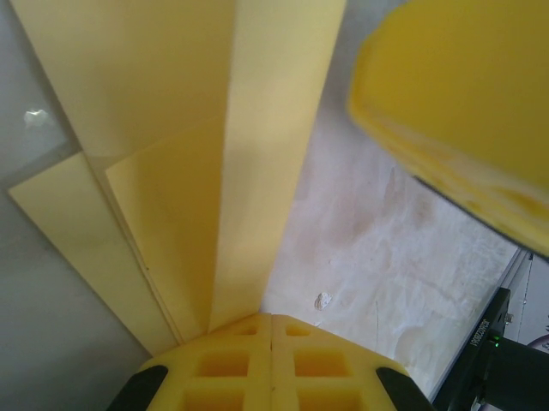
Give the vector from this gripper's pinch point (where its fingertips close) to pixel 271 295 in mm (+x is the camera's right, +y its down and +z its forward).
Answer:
(0, -9, 3)

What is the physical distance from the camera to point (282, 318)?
0.285 ft

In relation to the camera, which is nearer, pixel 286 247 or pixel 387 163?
pixel 286 247

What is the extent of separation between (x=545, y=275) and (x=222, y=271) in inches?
25.77

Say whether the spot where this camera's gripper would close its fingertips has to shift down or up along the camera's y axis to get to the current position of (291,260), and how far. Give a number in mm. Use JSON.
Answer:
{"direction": "up", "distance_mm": 19}

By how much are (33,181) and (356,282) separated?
0.112 m

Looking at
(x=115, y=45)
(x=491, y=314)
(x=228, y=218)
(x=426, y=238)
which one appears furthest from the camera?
(x=491, y=314)

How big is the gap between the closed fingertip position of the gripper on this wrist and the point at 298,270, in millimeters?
20

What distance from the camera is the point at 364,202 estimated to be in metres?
0.126

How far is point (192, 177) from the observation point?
2.68 inches

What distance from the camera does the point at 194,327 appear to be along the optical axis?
7.7 centimetres

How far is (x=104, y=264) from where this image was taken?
61mm

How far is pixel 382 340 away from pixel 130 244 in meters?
0.138

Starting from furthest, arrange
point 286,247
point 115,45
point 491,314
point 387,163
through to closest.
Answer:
point 491,314, point 387,163, point 286,247, point 115,45

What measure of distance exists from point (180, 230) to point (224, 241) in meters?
0.012

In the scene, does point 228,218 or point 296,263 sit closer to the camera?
point 228,218

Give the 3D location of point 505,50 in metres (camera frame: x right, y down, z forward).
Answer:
(0.027, -0.018, 0.038)

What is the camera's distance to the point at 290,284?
103 millimetres

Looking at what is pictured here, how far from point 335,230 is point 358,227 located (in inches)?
0.57

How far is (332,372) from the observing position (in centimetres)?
7.2

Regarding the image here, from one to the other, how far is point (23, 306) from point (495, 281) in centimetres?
41.2

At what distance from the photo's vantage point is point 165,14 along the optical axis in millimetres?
58

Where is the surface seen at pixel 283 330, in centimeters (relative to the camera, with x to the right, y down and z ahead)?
(0.3, 2.9, 8.0)

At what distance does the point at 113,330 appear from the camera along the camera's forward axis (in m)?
0.066

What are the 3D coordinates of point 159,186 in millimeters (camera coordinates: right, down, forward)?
(-21, -4, 64)

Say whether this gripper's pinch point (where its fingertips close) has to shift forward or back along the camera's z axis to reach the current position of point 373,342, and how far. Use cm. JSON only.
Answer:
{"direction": "forward", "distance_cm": 6.0}

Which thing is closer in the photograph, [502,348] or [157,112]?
[157,112]
